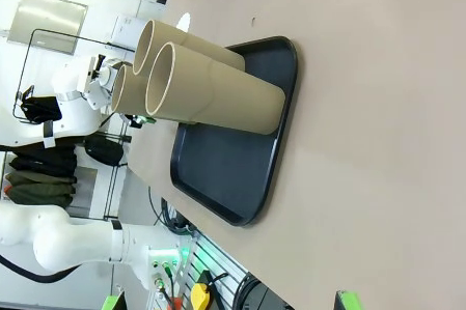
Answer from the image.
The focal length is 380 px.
What is the maximum extent of the cup at (193, 87)? Answer: 171 mm
For a two-finger grasp, how wide is the cup at (193, 87)? Answer: 72 mm
Depth of the black tray from the viewer? Answer: 583 mm
